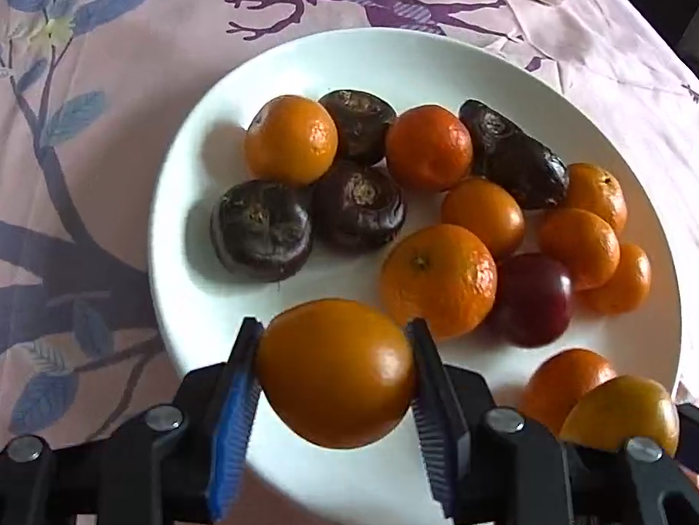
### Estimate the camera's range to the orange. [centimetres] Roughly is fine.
9cm

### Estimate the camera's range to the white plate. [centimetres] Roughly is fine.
25cm

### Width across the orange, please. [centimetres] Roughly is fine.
3cm

